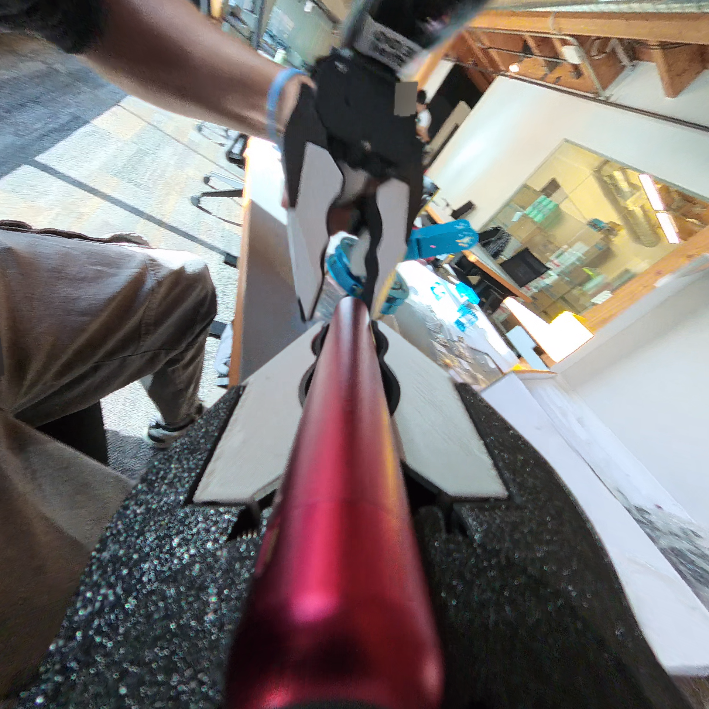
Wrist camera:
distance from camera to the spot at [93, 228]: 49.2 inches
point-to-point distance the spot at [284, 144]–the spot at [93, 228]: 61.7 inches
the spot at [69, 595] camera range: 9.0 inches
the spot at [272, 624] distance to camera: 1.7 inches
